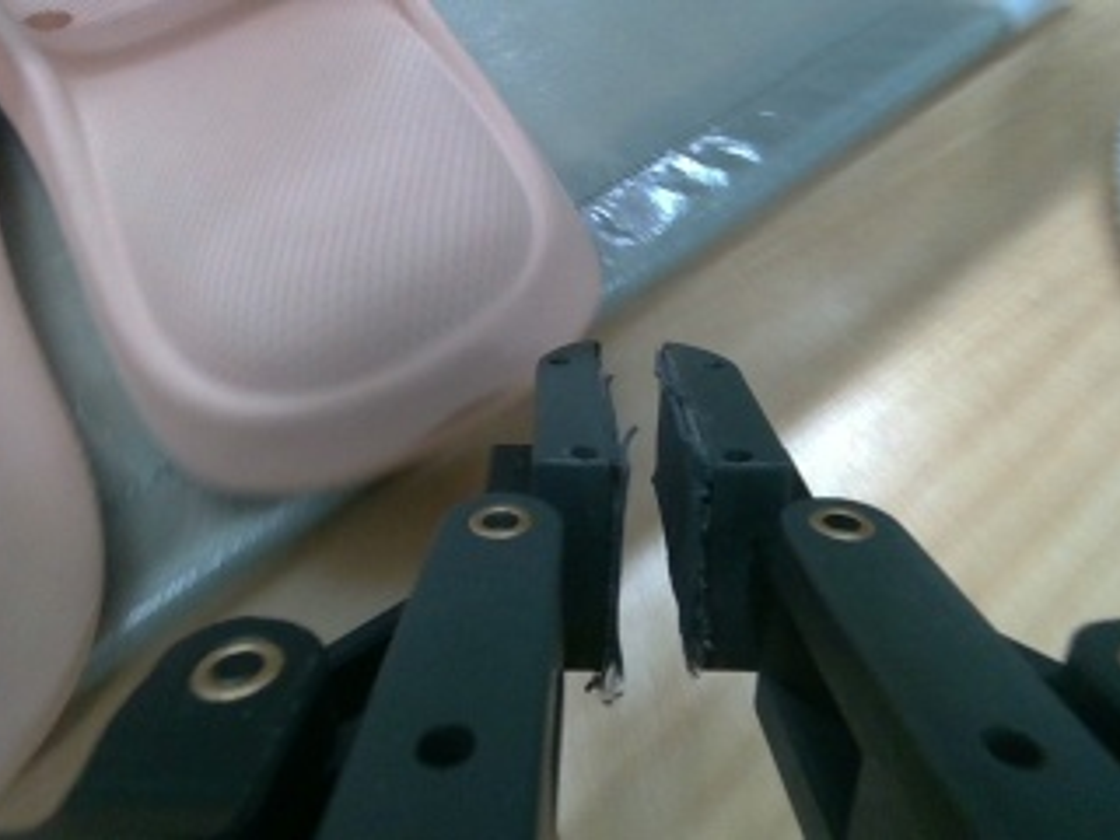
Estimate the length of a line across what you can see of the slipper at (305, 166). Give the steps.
Actual size ≈ 8.1 cm
Edges: (81, 277), (480, 81)
Apparent size = √((480 − 81)² + (277 − 81)²) = 445 px
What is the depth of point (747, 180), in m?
0.179
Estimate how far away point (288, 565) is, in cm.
13.7
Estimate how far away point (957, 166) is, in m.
0.185
